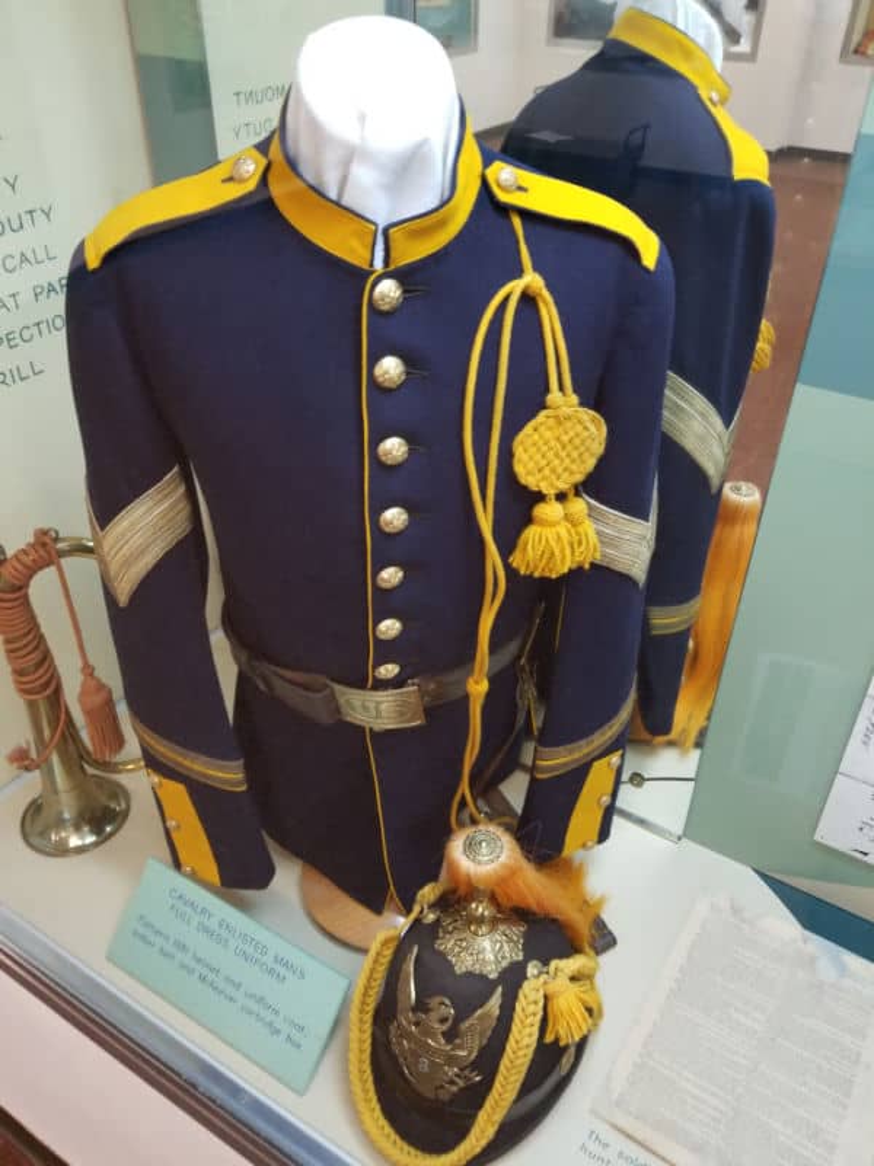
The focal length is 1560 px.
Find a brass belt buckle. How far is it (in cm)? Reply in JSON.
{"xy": [380, 707], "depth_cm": 139.0}
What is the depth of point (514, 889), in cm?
134.1
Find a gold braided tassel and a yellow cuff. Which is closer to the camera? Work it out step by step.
Gold braided tassel: at (552, 475), depth ≈ 126.2 cm
Yellow cuff: at (185, 830), depth ≈ 150.4 cm
Comparison: 126.2 < 150.4
Answer: gold braided tassel
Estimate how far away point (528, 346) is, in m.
1.23
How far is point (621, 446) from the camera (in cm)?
129.2
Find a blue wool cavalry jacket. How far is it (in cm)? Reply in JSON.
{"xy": [353, 502], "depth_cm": 125.4}
